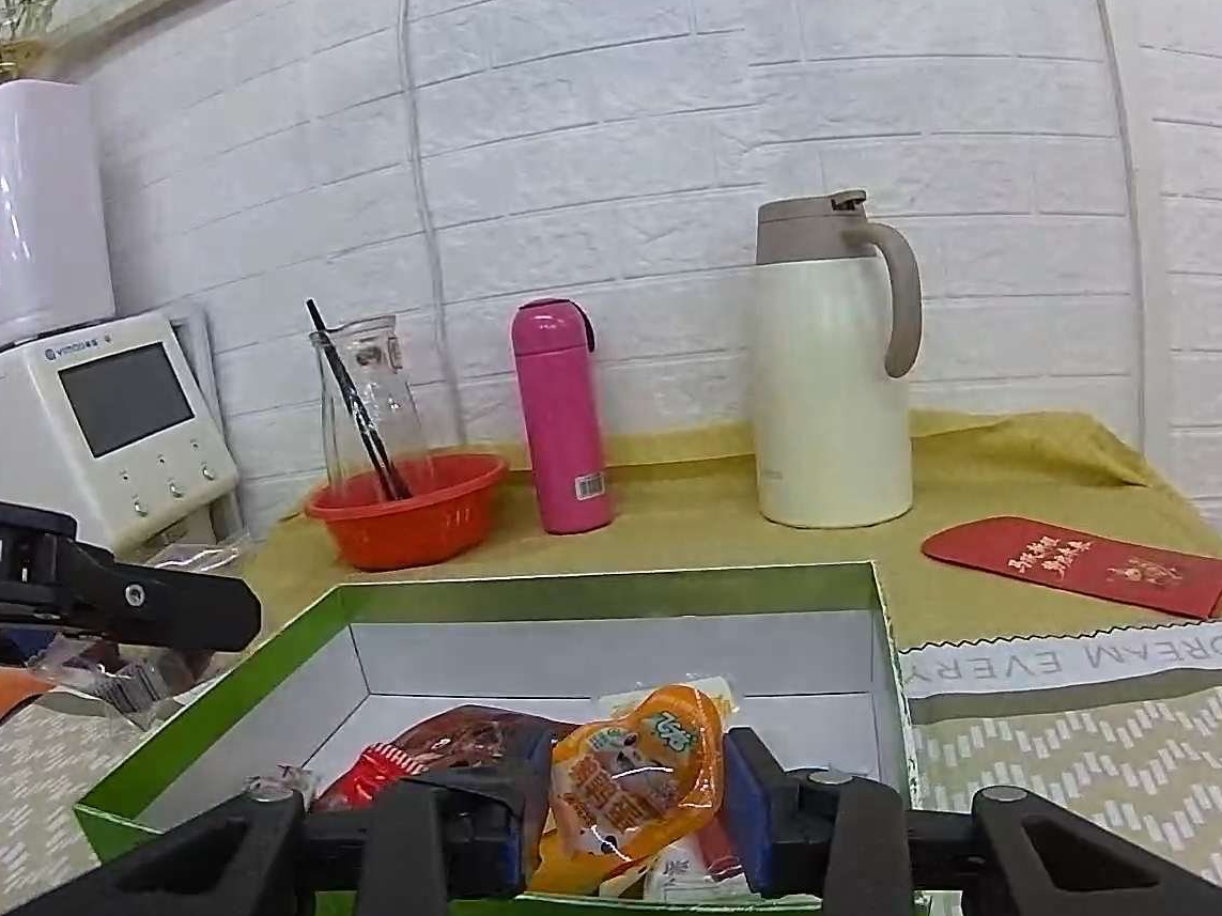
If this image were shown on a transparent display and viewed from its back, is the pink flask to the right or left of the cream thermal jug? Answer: Right
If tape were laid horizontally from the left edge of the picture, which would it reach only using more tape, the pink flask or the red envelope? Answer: The red envelope
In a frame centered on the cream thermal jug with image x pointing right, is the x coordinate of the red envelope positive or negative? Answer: Positive
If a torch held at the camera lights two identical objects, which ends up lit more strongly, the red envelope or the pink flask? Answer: The red envelope
